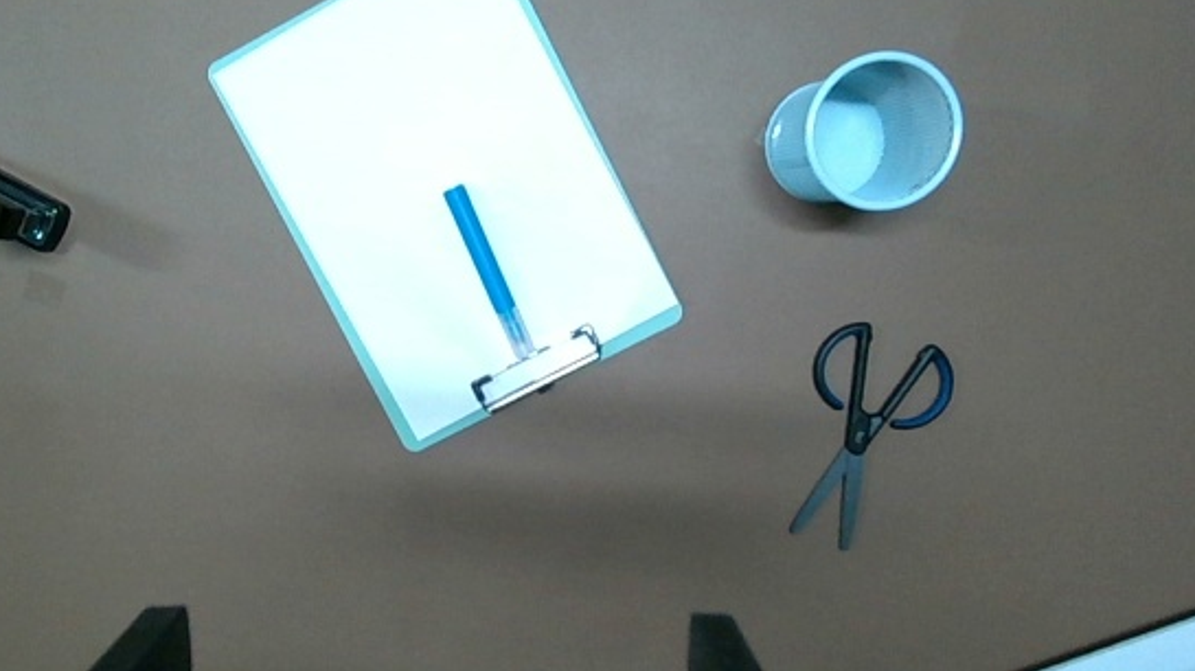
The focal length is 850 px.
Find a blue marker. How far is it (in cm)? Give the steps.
Position in the image: (457, 196)
Edge pixels: (452, 187), (527, 358)
Apparent size = sqrt((527 - 452)^2 + (358 - 187)^2) = 187 px
Actual size ≈ 13.0 cm
Depth = focal length * actual size / apparent size = 850 * 13.0 / 187 = 59.1 cm
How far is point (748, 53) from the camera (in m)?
0.575
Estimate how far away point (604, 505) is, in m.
0.616
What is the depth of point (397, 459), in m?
0.619
